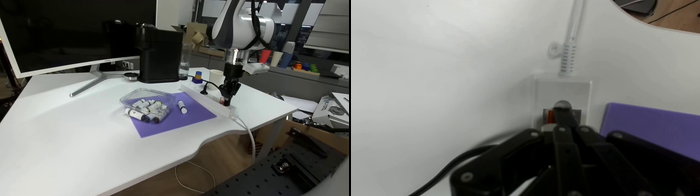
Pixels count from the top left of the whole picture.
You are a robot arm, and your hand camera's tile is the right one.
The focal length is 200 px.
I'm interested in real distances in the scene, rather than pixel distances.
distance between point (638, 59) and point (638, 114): 60 millimetres
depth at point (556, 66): 201 millimetres
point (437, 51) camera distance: 194 millimetres
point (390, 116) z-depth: 208 millimetres
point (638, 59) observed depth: 203 millimetres
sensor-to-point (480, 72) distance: 201 millimetres
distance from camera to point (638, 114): 218 millimetres
